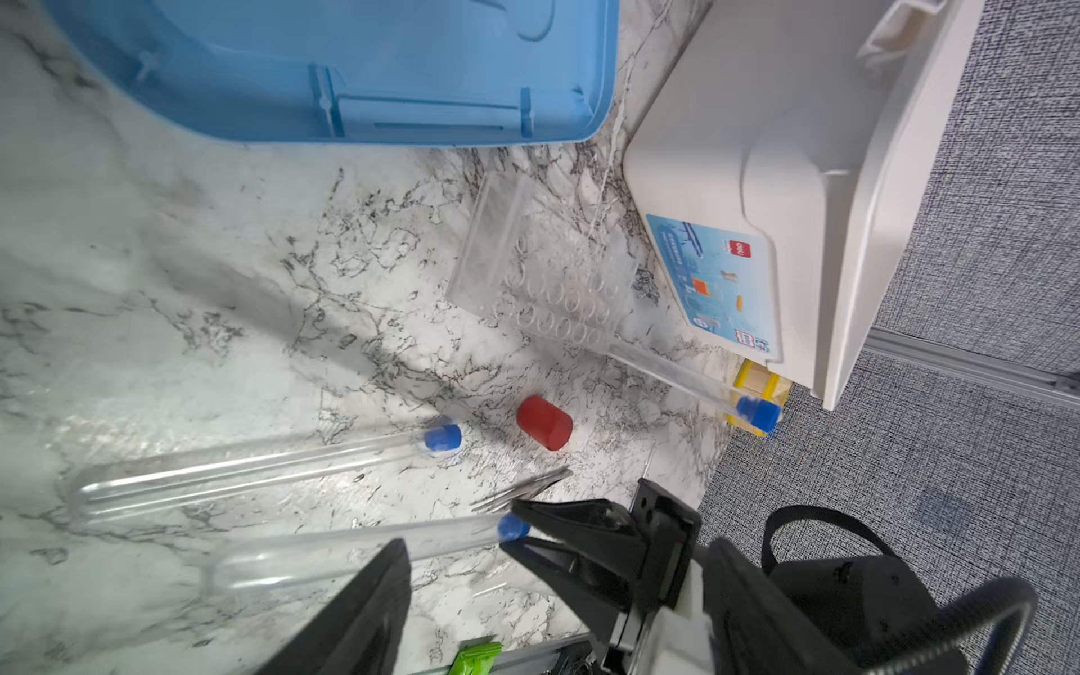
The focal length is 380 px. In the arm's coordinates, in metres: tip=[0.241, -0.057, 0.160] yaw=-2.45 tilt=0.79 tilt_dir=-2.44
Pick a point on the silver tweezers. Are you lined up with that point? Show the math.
Silver tweezers: pixel (538, 481)
Spot straight below the gripper: (333, 354)
Error right in the picture ≈ 0.135 m
Error up in the picture ≈ -0.173 m
Picture right, in the arm's axes = (cos(yaw), sin(yaw)) = (cos(-2.45), sin(-2.45)) = (-0.770, -0.638)
Picture up, in the arm's axes = (-sin(yaw), cos(yaw)) = (0.638, -0.770)
Move = error right × picture right + error up × picture up = 0.135 × (-0.770, -0.638) + (-0.173) × (0.638, -0.770) = (-0.214, 0.047) m
Goal = tip + move = (0.241, -0.057) + (-0.214, 0.047) = (0.027, -0.010) m
Distance to move = √((-0.214)² + 0.047²) = 0.219 m
Lined up (within 0.02 m)? 0.219 ≥ 0.02, so no
